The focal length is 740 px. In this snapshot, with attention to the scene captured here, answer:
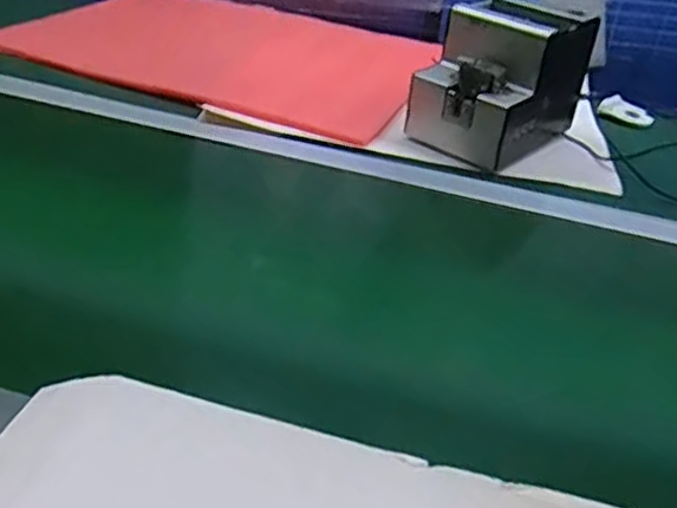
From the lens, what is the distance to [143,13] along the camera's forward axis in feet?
3.82

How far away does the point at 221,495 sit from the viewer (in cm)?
41.8

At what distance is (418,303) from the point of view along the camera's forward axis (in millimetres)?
1256

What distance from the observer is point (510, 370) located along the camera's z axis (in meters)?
1.24

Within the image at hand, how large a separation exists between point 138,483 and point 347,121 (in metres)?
0.56

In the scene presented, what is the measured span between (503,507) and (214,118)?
1.900 ft

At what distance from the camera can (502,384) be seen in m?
1.24

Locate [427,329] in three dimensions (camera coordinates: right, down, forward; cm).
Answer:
(15.1, 12.8, 126.2)

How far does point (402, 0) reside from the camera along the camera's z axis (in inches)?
45.80

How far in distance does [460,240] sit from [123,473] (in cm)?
88.5

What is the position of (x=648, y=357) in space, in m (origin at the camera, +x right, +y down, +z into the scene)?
(0.483, 0.161, 1.162)

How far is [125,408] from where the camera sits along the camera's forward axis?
1.493ft

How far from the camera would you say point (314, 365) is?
4.173 ft

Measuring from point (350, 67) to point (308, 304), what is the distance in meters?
0.42

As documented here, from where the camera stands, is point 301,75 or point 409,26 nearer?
point 301,75

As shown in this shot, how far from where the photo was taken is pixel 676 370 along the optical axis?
1.14m

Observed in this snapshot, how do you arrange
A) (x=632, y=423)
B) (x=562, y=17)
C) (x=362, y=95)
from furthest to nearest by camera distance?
(x=632, y=423)
(x=362, y=95)
(x=562, y=17)

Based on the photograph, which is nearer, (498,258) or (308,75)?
(308,75)

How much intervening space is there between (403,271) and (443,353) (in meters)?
0.16

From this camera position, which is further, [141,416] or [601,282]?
[601,282]

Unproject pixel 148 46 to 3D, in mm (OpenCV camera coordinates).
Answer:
(-278, -303, 1078)

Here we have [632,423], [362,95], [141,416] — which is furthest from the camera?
[632,423]
